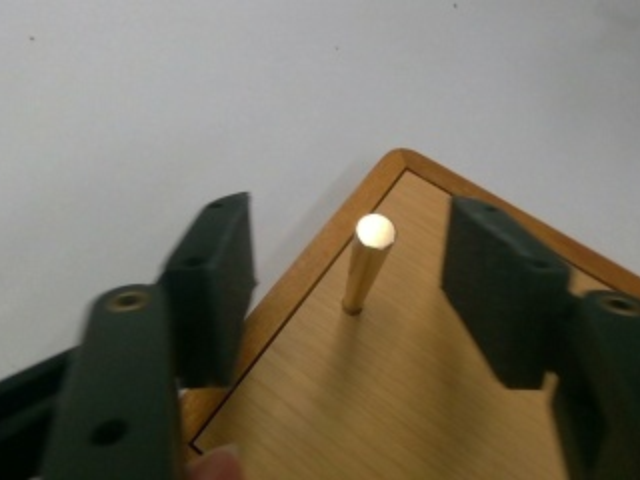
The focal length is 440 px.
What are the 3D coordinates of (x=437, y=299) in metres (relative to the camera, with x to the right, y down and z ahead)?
(0.032, 0.016, 0.120)

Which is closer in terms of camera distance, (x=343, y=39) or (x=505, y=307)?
(x=505, y=307)

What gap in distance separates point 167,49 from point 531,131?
0.550 ft

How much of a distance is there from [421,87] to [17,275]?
17.6 cm

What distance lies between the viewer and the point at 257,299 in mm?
138

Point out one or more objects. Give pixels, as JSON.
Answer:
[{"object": "small brass peg", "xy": [367, 265]}]

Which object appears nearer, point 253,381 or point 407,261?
point 253,381

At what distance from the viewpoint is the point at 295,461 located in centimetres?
9.7

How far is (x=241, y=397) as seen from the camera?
0.102 metres

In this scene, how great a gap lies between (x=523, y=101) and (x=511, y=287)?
0.159 metres

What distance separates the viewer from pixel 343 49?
0.208 metres

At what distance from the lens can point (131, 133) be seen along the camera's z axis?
168 millimetres

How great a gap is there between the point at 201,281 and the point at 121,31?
17.7cm

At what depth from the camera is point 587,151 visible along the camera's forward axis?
190 millimetres

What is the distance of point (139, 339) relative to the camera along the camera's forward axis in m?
0.064

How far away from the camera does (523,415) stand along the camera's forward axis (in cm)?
10.6

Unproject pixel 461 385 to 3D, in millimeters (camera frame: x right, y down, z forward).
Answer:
(35, 36, 109)

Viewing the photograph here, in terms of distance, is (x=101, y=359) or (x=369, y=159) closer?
(x=101, y=359)
